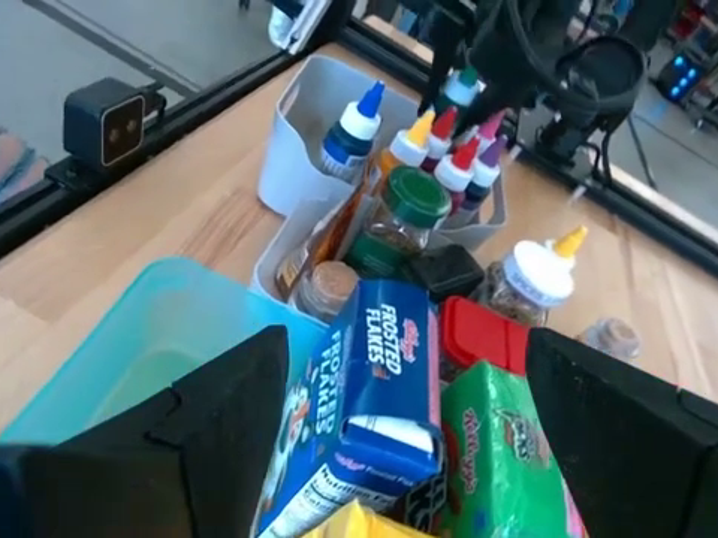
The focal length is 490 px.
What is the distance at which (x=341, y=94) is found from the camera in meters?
0.444

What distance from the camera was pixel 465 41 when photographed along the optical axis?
14.12 inches

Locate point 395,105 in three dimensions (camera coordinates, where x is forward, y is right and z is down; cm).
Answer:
(44.2, 3.4, -14.9)

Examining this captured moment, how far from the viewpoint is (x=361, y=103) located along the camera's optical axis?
0.352 m

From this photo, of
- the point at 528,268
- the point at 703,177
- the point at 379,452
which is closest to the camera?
the point at 379,452

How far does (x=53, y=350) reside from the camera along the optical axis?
0.840 ft

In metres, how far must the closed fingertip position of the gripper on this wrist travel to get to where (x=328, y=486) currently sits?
0.086

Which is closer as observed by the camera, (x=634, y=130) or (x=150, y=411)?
(x=150, y=411)

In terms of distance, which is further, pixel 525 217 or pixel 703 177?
pixel 703 177

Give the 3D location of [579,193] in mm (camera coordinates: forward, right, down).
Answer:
(667, 306, -105)

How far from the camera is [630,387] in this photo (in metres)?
0.074

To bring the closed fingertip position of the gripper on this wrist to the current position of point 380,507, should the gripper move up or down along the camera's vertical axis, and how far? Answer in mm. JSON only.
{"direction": "down", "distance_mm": 66}

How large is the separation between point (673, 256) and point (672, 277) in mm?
67

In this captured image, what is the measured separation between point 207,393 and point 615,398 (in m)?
0.062

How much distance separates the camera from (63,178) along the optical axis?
0.322m

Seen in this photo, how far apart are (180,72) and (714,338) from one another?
1.984m

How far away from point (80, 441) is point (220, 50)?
2427mm

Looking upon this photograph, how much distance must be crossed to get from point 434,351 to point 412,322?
0.047ft

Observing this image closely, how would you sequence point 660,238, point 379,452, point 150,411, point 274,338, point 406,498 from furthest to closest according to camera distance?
point 660,238, point 406,498, point 379,452, point 274,338, point 150,411

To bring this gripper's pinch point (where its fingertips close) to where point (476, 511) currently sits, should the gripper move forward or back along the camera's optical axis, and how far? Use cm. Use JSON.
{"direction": "forward", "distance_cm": 5.9}

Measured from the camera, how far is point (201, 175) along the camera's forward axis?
39.1 centimetres

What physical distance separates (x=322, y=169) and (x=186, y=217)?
0.106 metres

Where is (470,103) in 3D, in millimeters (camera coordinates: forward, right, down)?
(383, 88, -131)

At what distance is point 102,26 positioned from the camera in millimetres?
1930

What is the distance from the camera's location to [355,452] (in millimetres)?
156

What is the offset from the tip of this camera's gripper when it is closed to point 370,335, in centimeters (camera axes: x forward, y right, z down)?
(7.1, -0.8, 0.7)

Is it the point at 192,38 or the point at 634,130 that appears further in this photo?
the point at 634,130
